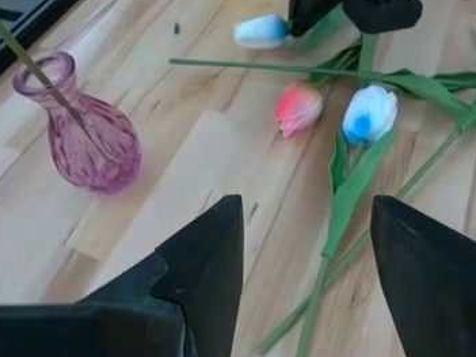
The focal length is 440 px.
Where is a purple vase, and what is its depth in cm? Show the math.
Position in the image: (95, 156)
Edges: (46, 55), (118, 191)
Apparent size = √((118 − 46)² + (191 − 55)²) = 154 px
Physical size ≈ 10.7 cm
Depth = focal length × physical size ÷ apparent size = 440 × 10.7 ÷ 154 = 30.6 cm
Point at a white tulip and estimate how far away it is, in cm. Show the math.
Position in the image: (373, 109)
Edges: (370, 86), (370, 143)
Apparent size = 143 − 86 = 57 px
Physical size ≈ 4.3 cm
Depth = focal length × physical size ÷ apparent size = 440 × 4.3 ÷ 57 = 33.2 cm
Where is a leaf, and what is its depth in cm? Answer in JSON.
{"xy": [349, 193], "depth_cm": 29.7}
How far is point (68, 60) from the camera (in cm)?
27.0
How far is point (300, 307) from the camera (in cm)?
27.1
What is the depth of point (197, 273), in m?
0.067
